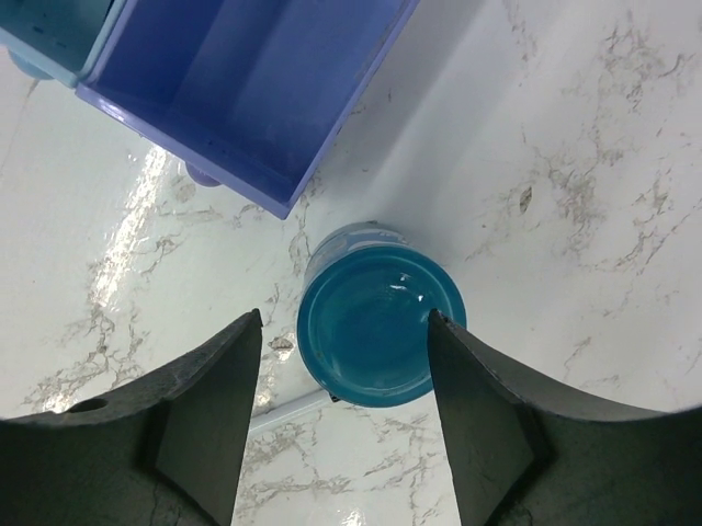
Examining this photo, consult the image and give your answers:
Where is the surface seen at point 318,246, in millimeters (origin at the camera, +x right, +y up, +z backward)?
(-16, 9, -222)

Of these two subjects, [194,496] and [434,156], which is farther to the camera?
[434,156]

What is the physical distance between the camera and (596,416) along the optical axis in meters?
0.061

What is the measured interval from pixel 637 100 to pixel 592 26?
43 millimetres

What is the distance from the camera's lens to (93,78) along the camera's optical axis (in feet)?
0.428

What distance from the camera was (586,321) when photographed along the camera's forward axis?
0.240m

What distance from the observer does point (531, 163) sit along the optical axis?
21.8 cm

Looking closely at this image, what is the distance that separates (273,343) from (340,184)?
9.3 cm

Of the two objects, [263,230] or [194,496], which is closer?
[194,496]

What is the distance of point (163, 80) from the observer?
0.177 meters

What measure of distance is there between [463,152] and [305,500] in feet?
0.725

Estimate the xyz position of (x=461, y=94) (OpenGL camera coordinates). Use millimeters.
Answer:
(55, 83, -208)

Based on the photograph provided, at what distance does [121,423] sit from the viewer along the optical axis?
60 millimetres

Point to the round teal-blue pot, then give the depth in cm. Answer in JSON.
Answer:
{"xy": [378, 329], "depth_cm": 16.0}

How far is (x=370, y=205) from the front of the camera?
8.62 inches

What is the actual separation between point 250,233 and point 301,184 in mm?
82

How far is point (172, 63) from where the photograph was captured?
17.6cm

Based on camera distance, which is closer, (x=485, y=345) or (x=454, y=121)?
(x=485, y=345)
